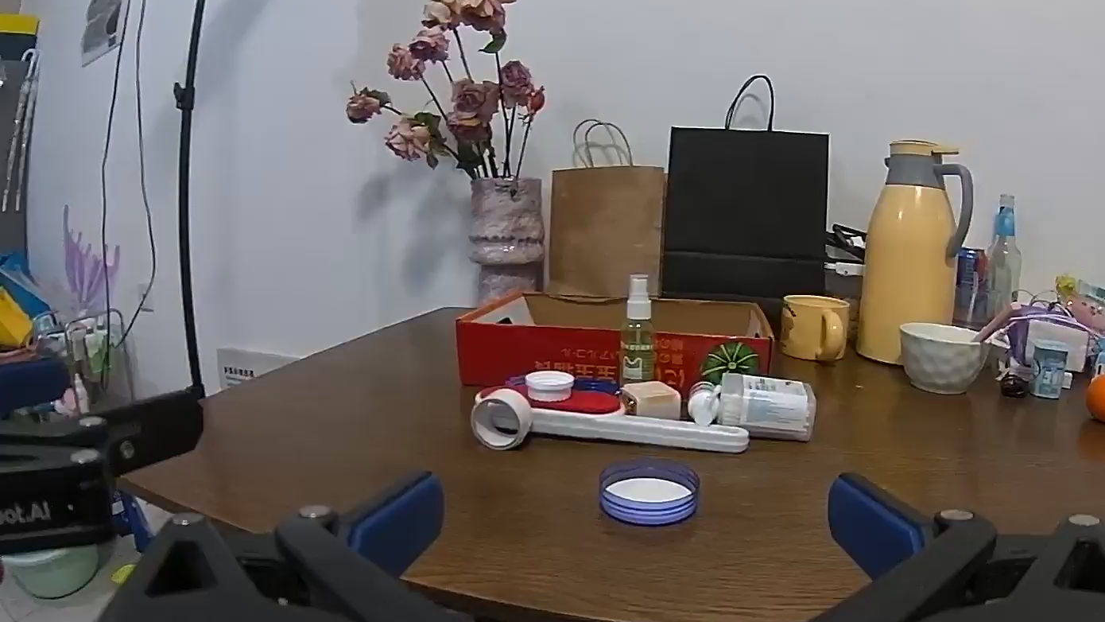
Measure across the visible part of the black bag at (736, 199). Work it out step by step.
Actual span: about 25.2 cm
Edge pixels: (665, 197), (826, 203)
Apparent span = sqrt((826 - 665)^2 + (203 - 197)^2) = 161 px
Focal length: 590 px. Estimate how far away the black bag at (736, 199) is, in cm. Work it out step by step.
Distance = focal length * actual span / apparent span = 590 * 25.2 / 161 = 92.3 cm
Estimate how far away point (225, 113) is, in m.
1.165
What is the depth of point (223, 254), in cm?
124.4
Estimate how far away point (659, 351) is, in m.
0.592
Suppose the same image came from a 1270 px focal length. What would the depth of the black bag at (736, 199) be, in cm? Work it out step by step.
Distance = focal length * actual span / apparent span = 1270 * 25.2 / 161 = 198.8 cm
